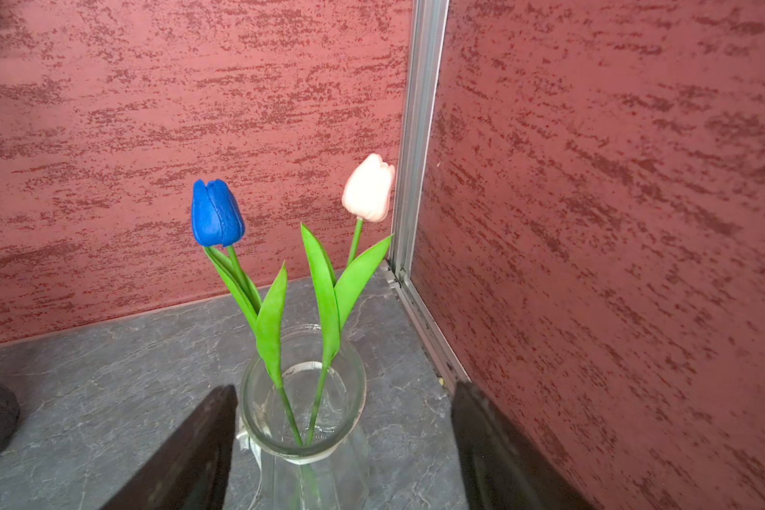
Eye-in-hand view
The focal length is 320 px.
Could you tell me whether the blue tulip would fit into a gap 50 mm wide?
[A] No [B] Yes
[B] Yes
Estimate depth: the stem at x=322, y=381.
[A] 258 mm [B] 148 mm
[A] 258 mm
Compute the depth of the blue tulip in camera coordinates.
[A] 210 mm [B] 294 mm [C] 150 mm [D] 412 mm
[A] 210 mm
